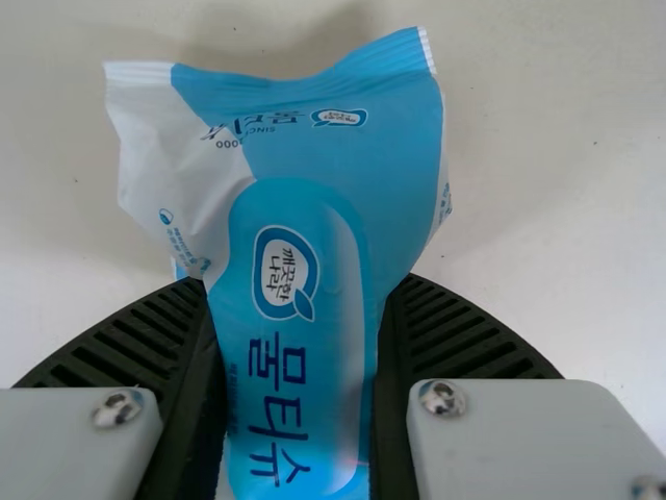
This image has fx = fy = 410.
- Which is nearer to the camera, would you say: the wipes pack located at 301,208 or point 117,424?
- point 117,424
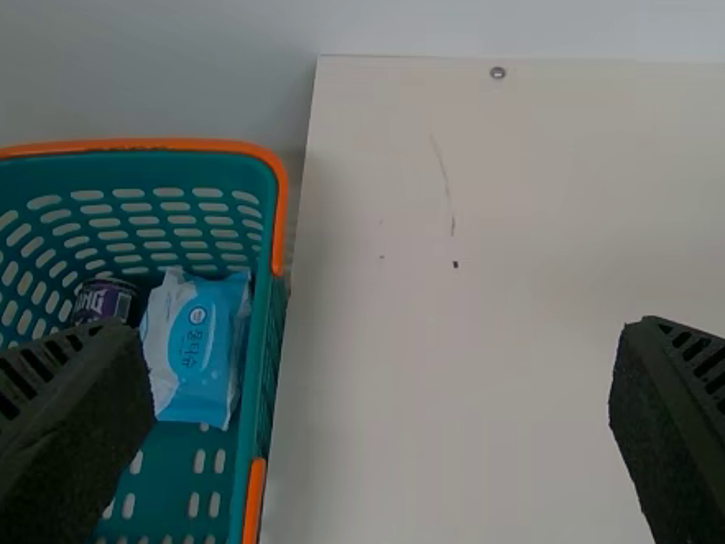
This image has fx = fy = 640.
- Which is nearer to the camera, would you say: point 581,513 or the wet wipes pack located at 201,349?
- point 581,513
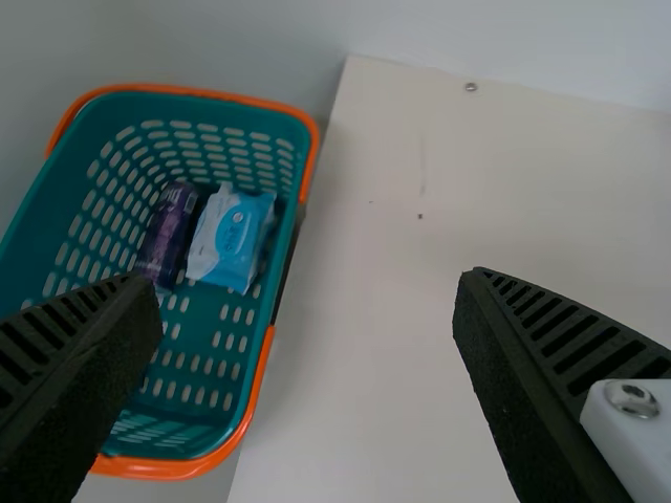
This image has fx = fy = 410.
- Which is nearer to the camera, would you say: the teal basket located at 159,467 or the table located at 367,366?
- the teal basket
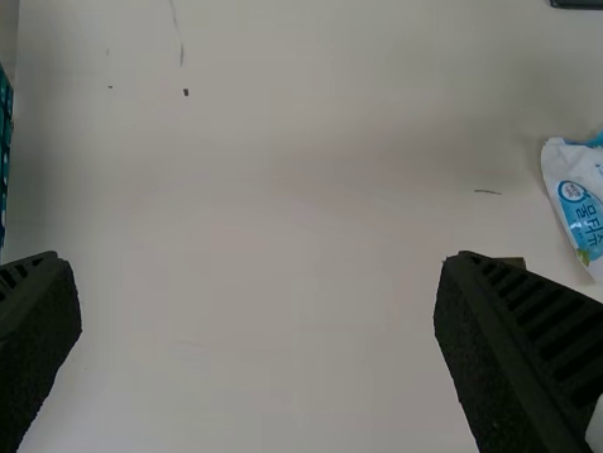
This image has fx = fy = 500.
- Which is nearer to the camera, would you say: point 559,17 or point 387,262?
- point 387,262
